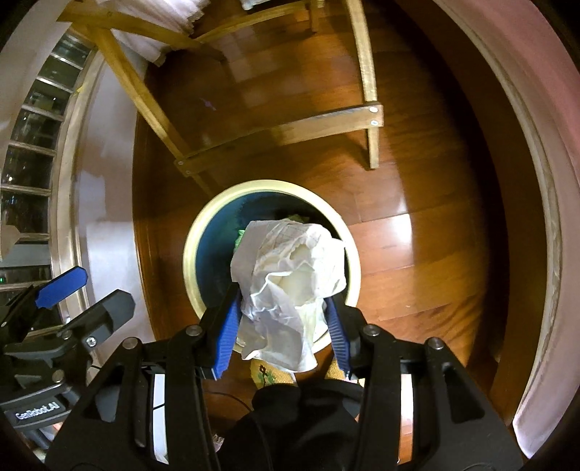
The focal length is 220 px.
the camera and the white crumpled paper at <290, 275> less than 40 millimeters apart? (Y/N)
N

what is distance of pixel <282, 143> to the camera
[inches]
15.7 inches

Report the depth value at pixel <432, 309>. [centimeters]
43.6 centimeters

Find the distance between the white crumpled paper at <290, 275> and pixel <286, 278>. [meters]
0.002 meters

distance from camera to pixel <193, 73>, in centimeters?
64.4 centimeters

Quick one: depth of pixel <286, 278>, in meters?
0.097 meters

